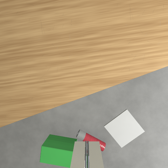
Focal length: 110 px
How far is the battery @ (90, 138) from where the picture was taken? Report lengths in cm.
23.1 centimetres

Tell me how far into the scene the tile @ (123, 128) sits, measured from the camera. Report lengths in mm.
235 millimetres

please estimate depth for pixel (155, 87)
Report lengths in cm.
22.4 centimetres

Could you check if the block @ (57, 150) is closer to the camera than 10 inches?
yes

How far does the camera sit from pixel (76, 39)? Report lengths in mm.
229 millimetres

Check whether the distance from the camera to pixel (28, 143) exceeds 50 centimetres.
no

